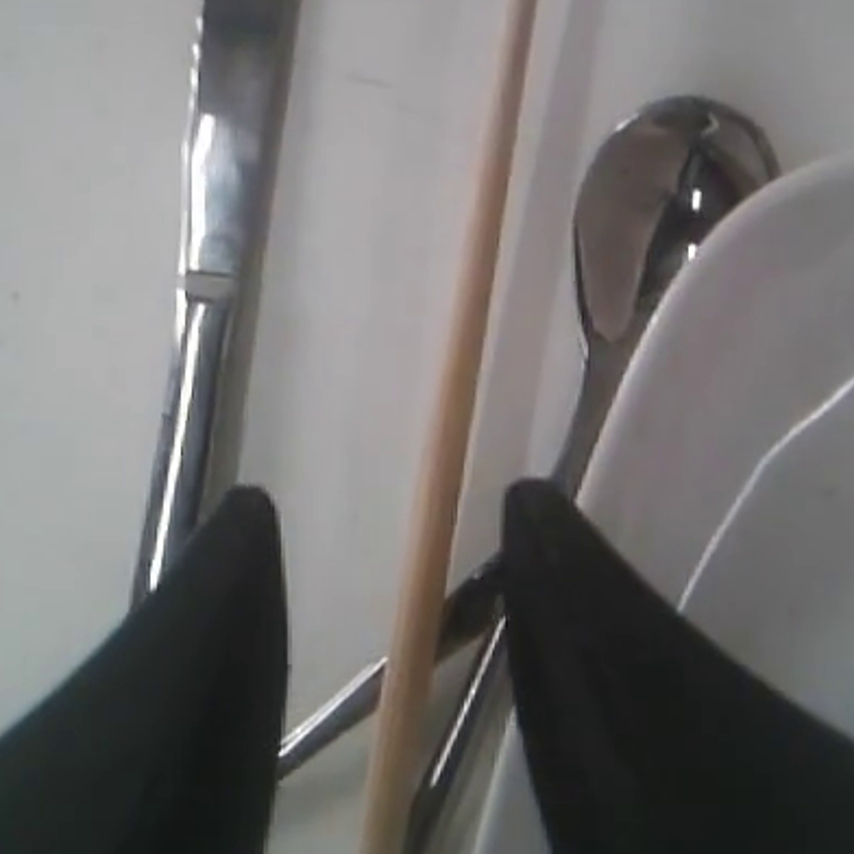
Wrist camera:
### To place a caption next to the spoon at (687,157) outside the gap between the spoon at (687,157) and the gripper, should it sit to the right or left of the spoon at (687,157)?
right

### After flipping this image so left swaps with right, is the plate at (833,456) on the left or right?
left

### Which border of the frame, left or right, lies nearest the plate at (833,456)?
right

